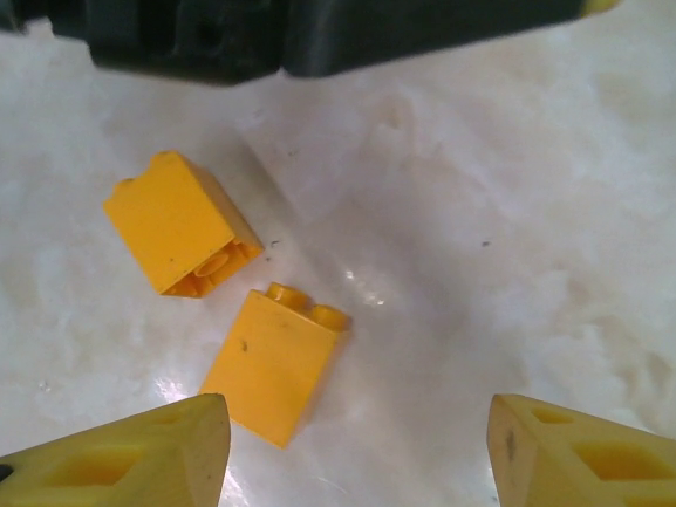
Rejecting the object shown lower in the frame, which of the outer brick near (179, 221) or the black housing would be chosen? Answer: the black housing
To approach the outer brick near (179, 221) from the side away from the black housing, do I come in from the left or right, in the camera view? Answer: left
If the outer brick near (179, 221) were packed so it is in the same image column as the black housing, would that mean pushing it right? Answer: yes
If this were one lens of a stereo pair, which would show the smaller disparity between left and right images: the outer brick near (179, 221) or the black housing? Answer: the outer brick
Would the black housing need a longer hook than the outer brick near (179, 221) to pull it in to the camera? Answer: no
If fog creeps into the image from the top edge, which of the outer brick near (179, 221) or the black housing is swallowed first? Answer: the black housing
